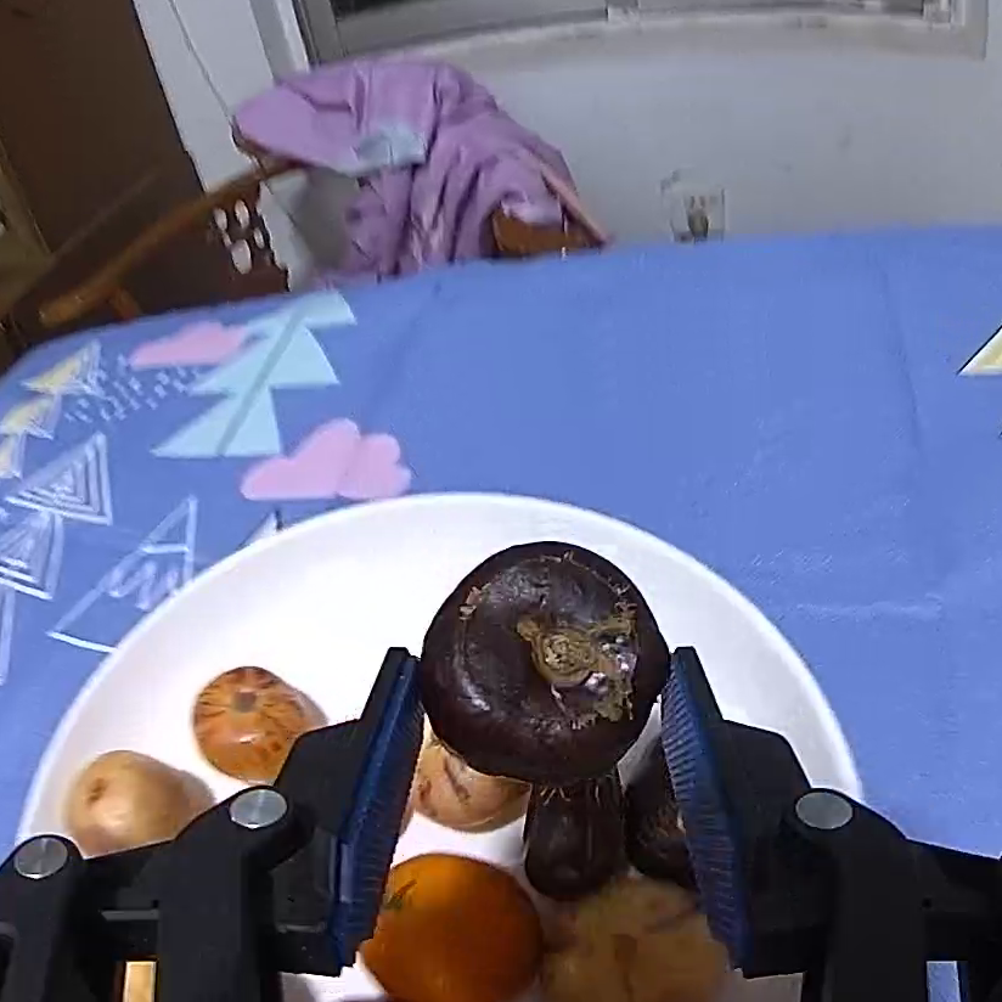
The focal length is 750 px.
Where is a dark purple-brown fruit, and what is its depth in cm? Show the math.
Position in the image: (542, 668)
Edges: (468, 762), (619, 570)
Size in pixels = sqrt((619 - 468)^2 + (762 - 570)^2) = 244 px
Actual size ≈ 4.0 cm
Distance = focal length * actual size / size in pixels = 750 * 4.0 / 244 = 12.3 cm
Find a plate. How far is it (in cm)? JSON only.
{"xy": [313, 602], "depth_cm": 25.6}
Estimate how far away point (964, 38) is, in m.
0.89
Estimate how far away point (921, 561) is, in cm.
24.8
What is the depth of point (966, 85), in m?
0.92
